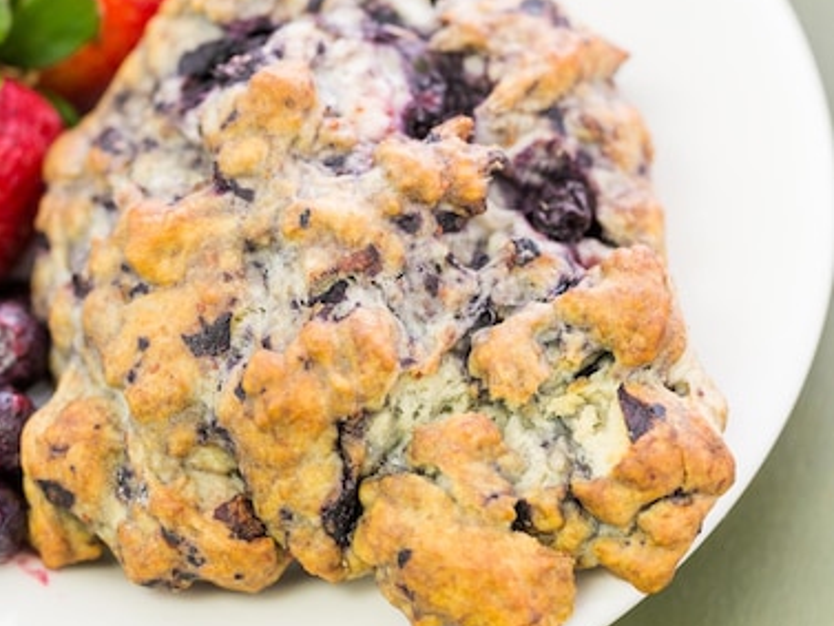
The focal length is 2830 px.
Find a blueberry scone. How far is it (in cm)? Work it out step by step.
Position in the image: (370, 299)
Edges: (144, 40), (649, 591)
Size in the image = sqrt((649 - 144)^2 + (591 - 40)^2) = 747 px
Real size: about 8.9 cm
Distance from the camera = focal length * real size / size in the image = 2830 * 8.9 / 747 = 33.7 cm
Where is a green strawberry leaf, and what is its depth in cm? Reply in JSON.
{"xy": [51, 23], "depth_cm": 37.7}
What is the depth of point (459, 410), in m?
0.330
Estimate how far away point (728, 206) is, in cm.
37.2
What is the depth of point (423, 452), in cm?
32.6
